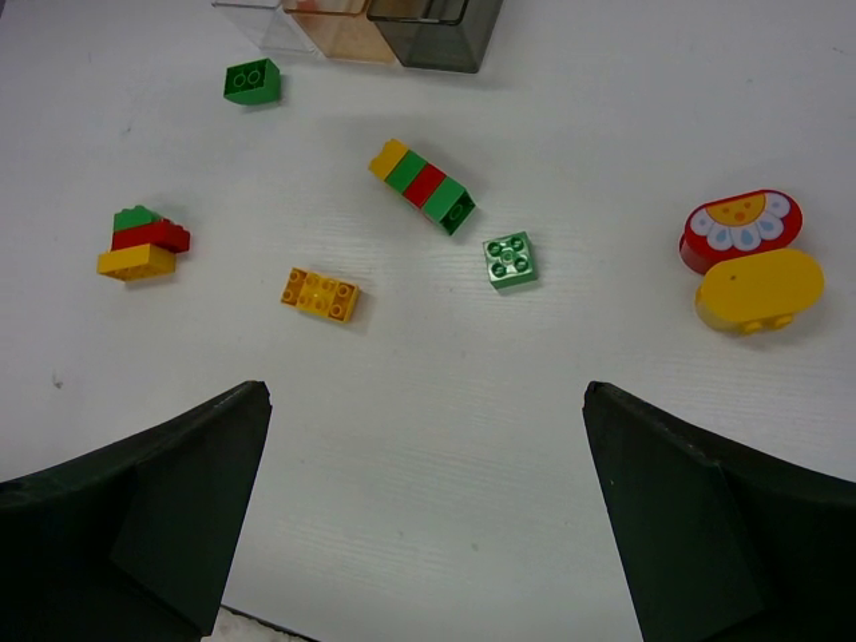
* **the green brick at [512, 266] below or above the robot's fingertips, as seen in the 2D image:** Above
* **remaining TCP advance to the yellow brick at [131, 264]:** 0.265 meters
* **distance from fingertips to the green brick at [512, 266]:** 0.235 meters
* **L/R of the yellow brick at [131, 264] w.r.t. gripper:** Left
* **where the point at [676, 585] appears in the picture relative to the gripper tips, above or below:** Below
